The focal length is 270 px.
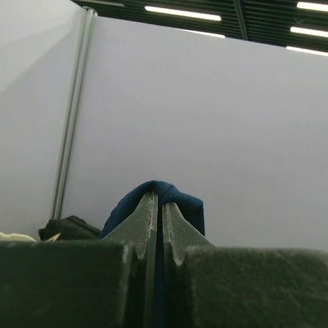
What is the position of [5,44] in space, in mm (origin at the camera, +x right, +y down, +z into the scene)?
(-361, -272, 601)

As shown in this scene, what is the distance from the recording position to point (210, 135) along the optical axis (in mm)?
739

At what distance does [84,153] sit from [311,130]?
66.3 cm

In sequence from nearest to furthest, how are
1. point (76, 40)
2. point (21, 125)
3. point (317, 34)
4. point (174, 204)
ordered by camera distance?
point (174, 204) < point (21, 125) < point (76, 40) < point (317, 34)

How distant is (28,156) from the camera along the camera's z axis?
0.755 m

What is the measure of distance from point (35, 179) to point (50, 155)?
3.41 inches

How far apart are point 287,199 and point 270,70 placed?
33.5 centimetres

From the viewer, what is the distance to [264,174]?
70.9cm

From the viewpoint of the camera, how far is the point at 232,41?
0.692 m

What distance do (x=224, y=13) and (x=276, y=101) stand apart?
10.850 ft

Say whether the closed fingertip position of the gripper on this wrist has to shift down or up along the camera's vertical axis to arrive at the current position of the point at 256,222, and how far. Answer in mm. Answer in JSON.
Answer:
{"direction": "down", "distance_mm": 140}

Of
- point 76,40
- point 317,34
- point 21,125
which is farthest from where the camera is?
point 317,34

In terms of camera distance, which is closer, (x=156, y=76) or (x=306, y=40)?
(x=156, y=76)

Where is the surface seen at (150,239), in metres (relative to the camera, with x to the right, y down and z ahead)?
(-0.004, 0.024, 0.084)

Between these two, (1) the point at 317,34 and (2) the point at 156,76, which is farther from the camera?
(1) the point at 317,34

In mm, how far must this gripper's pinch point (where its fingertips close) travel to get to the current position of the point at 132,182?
691

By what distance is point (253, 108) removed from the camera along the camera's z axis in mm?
697

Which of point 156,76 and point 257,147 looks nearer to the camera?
point 257,147

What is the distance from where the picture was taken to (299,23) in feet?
10.440

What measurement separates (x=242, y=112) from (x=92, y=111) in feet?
1.496

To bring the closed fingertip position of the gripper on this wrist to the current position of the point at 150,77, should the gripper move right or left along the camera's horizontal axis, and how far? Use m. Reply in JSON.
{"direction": "left", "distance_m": 0.038}

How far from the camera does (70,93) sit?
827mm

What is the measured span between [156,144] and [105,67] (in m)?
0.282

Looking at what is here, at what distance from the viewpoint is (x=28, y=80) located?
68.3 centimetres

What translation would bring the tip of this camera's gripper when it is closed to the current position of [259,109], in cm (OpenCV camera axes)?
(25.1, -16.1, 54.4)

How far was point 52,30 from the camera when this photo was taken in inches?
27.84

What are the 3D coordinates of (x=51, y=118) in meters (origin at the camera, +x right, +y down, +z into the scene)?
(-0.338, -0.137, 0.797)
